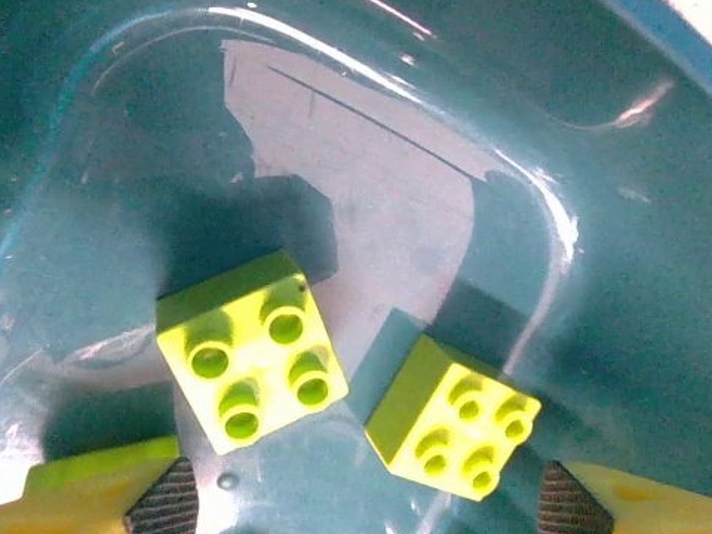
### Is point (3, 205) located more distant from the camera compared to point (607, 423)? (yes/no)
no

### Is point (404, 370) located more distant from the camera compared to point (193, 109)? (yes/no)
yes

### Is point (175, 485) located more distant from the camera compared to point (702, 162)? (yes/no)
no

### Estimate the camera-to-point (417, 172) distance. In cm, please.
I'd estimate 14.0 cm.

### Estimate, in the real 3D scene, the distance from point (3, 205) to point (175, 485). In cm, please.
Around 6.7 cm.

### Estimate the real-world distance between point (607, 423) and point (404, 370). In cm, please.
5.4 cm or so.

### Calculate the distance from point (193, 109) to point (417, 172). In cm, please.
Approximately 5.3 cm.

